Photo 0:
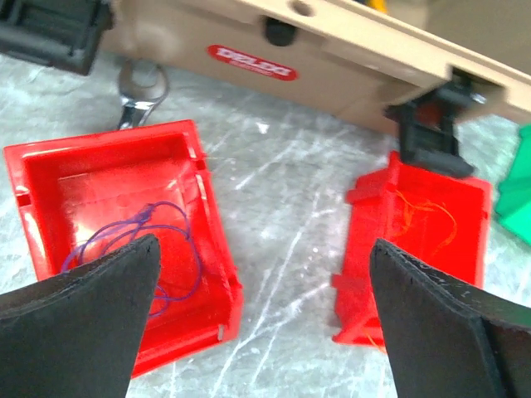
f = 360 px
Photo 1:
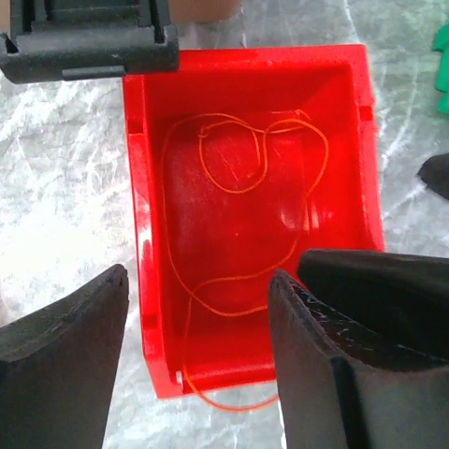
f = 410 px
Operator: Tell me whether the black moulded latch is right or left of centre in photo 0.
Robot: left
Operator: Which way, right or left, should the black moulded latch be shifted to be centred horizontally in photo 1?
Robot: right
